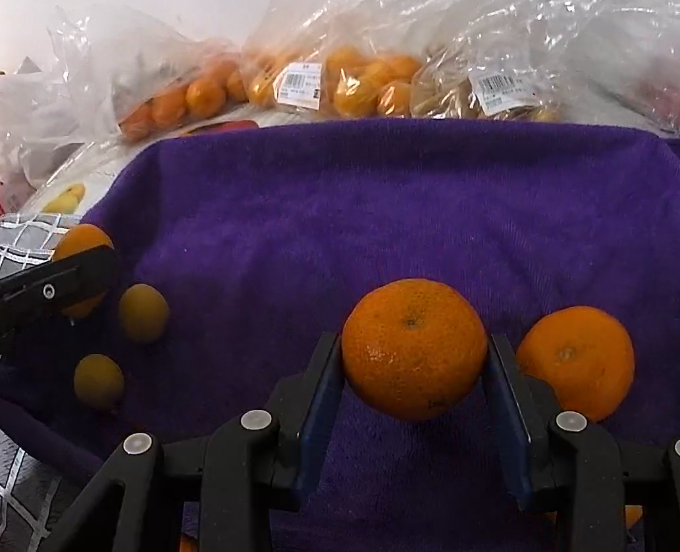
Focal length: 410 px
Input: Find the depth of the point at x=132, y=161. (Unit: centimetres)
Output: About 24.7 centimetres from the camera.
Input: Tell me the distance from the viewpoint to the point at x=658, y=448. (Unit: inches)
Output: Maybe 2.4 inches.
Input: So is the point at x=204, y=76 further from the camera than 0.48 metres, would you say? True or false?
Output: false
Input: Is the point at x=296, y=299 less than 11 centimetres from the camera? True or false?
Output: false
